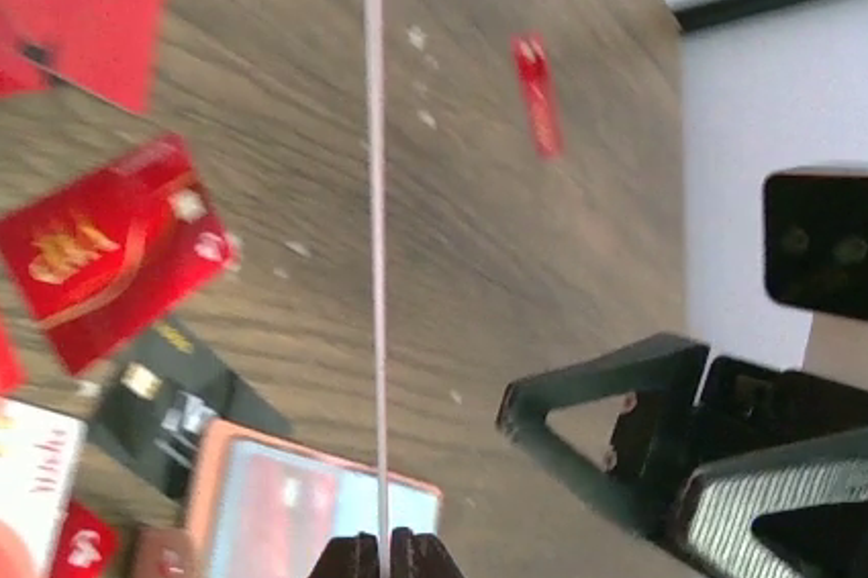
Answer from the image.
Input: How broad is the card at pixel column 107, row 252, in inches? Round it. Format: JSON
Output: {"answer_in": 2}
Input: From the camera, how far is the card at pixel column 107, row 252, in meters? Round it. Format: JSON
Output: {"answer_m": 0.26}
